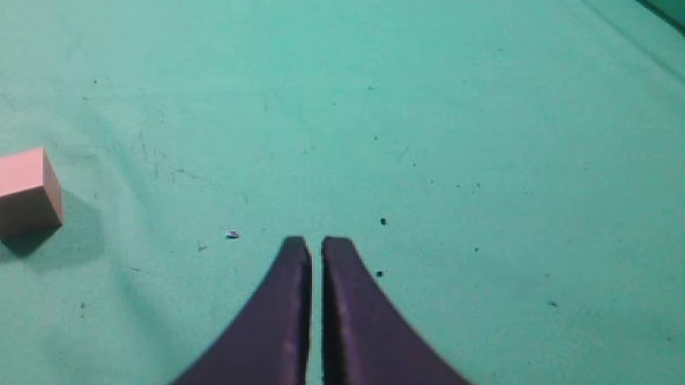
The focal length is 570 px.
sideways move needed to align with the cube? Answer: 0.130 m to the left
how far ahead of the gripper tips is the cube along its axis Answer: 0.124 m
